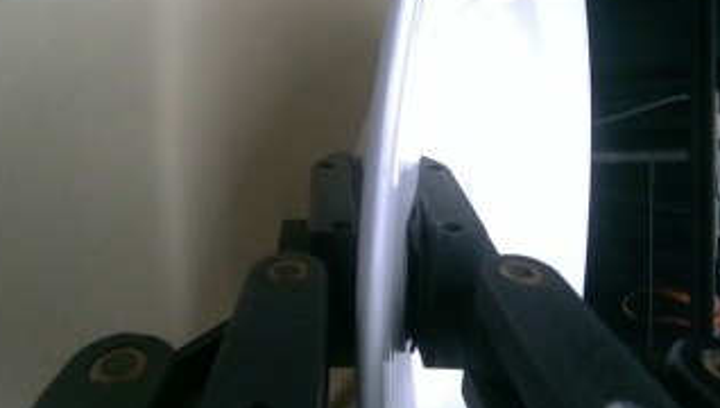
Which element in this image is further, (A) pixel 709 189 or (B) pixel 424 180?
(A) pixel 709 189

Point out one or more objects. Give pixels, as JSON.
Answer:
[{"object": "plate", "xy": [492, 82]}]

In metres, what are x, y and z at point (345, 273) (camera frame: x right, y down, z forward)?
(-0.002, 0.011, 0.081)

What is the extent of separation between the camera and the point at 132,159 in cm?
11.6

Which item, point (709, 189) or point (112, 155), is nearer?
point (112, 155)

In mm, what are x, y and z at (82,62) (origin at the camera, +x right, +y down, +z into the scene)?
(-62, -32, 106)

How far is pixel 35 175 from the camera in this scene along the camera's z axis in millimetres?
99

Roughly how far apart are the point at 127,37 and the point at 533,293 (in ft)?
0.344

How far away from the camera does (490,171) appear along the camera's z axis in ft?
0.657

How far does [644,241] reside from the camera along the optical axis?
5.126 ft

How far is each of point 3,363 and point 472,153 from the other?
0.155 m

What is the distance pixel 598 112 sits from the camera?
155.5 centimetres

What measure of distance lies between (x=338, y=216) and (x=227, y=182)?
0.207 feet

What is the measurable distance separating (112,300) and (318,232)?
0.205 ft

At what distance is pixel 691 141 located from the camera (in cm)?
100.0

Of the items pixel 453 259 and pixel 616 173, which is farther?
pixel 616 173

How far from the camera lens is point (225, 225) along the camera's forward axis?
0.455 feet

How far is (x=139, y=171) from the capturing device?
11.7cm
